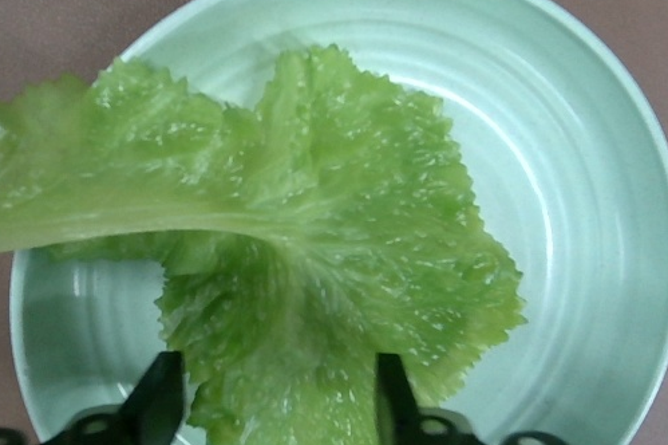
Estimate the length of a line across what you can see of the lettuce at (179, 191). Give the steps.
True size ≈ 14.5 cm
Endpoints: (26, 91), (462, 376)
Size in the image = √((462 - 26)² + (376 - 91)²) = 521 px
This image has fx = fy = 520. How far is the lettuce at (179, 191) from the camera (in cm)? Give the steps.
Distance from the camera = focal length · true size / size in the image = 520 · 14.5 / 521 = 14.5 cm
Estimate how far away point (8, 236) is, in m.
0.110
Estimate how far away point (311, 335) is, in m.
0.148
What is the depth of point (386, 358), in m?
0.153
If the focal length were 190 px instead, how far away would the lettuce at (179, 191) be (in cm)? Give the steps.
Distance from the camera = focal length · true size / size in the image = 190 · 14.5 / 521 = 5.3 cm
